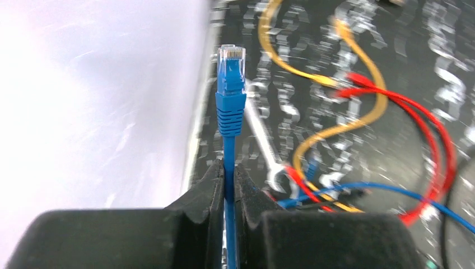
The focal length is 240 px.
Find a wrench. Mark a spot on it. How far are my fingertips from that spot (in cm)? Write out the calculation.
Where the fingertips would meet: pixel (229, 165), depth ≈ 14.9 cm
Wrench: pixel (276, 167), depth ≈ 41.0 cm
Forward = object depth − fingertip depth = 41.0 − 14.9 = 26.1 cm
Right of the fingertips ≈ 7.6 cm
Down from the fingertips ≈ 3.5 cm
Distance = √(forward² + right² + down²) = √(26.1² + 7.6² + 3.5²) = 27.4 cm
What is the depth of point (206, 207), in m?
0.08
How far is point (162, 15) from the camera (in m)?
0.44
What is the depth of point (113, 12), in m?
0.35
